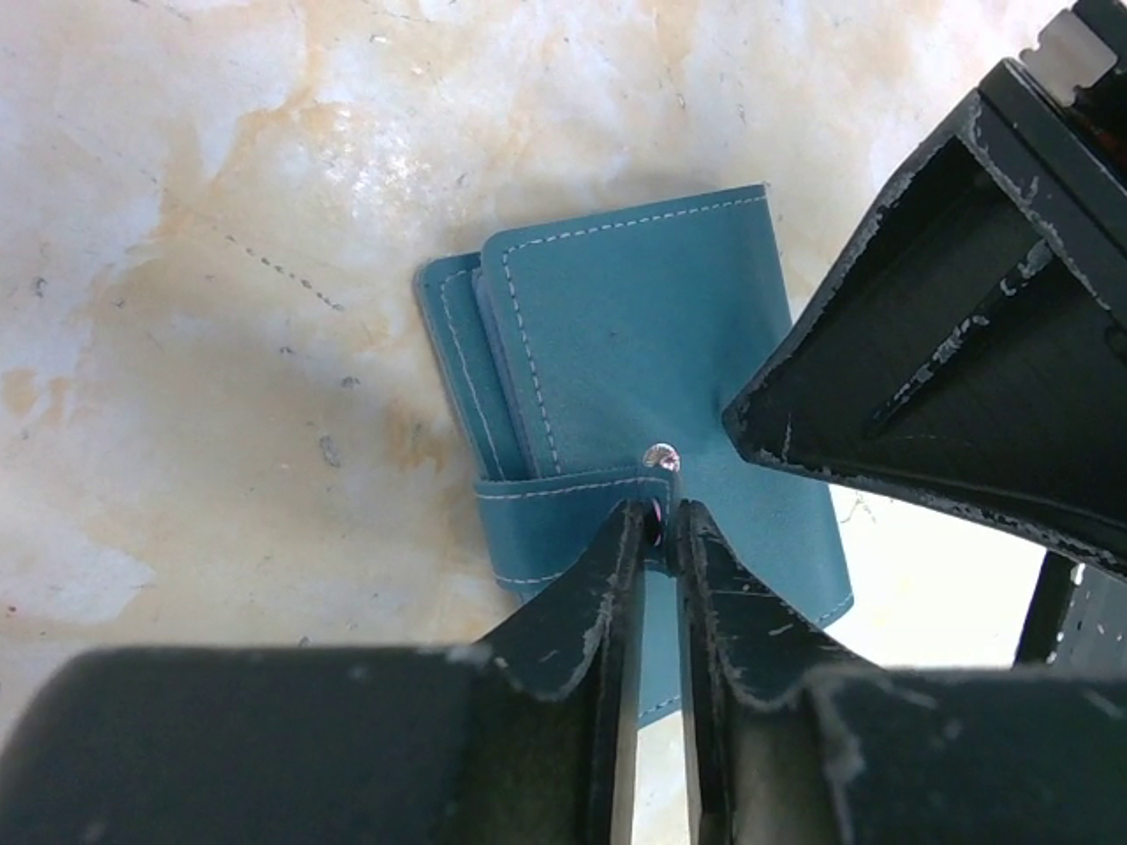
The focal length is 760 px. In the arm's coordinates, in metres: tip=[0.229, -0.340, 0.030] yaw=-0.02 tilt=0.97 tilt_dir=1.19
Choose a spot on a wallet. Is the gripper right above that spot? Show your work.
Wallet: pixel (606, 321)
Where the gripper would land: (612, 510)
Offset right in the picture ≈ -0.009 m
Offset up in the picture ≈ 0.040 m
Picture right, in the arm's axes = (cos(yaw), sin(yaw)) = (cos(-0.02), sin(-0.02)) = (1.000, -0.020)
Picture up, in the arm's axes = (-sin(yaw), cos(yaw)) = (0.020, 1.000)
Move = offset right × picture right + offset up × picture up = -0.009 × (1.000, -0.020) + 0.040 × (0.020, 1.000) = (-0.008, 0.040) m
New position = tip + move = (0.229, -0.340) + (-0.008, 0.040) = (0.221, -0.300) m
Length of the move = √((-0.008)² + 0.040²) = 0.041 m
Lined up (within 0.02 m)? 0.041 ≥ 0.02, so no
